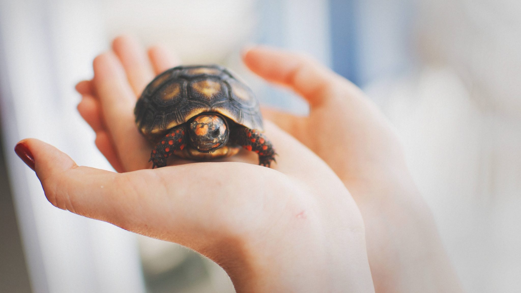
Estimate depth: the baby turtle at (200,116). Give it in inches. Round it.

5

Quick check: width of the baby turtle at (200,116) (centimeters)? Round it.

5

